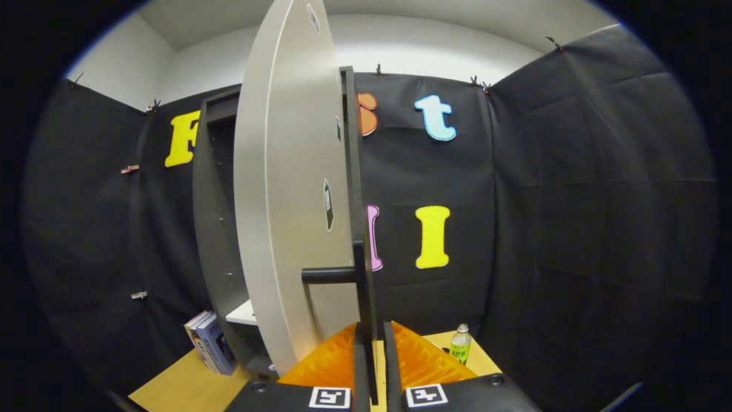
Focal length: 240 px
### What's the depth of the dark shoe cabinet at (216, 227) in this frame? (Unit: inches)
19.2 in

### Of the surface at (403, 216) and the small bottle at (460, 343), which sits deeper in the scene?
the surface at (403, 216)

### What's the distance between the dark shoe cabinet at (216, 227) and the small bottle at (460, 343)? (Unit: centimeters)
73.7 cm

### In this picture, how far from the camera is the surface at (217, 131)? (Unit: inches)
19.4 in

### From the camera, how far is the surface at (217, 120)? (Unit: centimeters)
45.2 cm

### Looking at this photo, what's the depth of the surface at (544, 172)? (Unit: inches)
29.1 in

